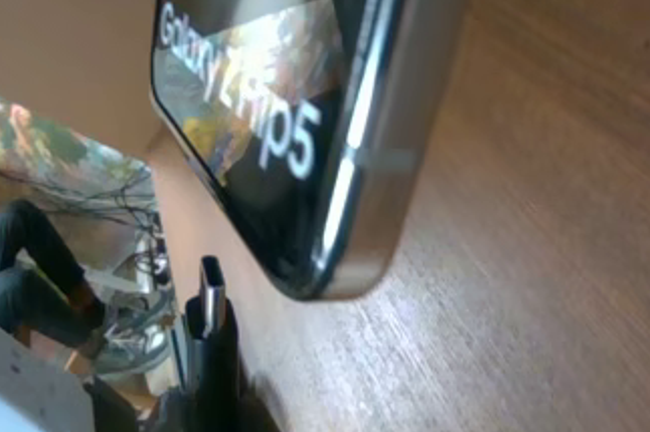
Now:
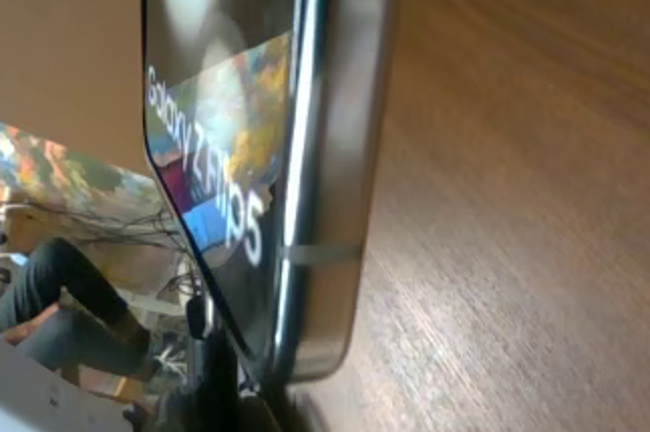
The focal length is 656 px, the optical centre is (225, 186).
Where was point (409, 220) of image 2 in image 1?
hidden
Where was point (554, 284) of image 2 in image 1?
[521, 284]
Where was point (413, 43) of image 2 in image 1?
hidden
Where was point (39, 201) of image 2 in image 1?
[0, 168]
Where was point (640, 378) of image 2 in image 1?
[599, 381]
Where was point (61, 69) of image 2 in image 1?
[36, 33]
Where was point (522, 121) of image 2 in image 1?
[501, 122]
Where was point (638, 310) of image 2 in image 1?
[602, 314]
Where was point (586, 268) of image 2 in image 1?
[554, 270]
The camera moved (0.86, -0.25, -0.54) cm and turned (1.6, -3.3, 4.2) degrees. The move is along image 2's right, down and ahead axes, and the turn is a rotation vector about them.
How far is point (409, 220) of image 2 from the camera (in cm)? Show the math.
Match in image 1: hidden, so can't triangulate
Depth ≈ 46.0 cm
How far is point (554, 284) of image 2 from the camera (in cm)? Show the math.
Match in image 1: (521, 284)
Lens distortion: small
Corrected for the turn = (521, 284) rotated by (-1.6, 3.3, -4.2) degrees = (576, 282)
Shift in x = 576 - 554 = 22 px
Pixels from centre = 576 - 225 = 351 px
Depth = (focal length · move right - pixels from centre · move ahead) / shift = (656 · 0.86 - 351 · (-0.54)) / 22 = (564.16 - (-189.54)) / 22 = 753.7 / 22 = 34.3 cm
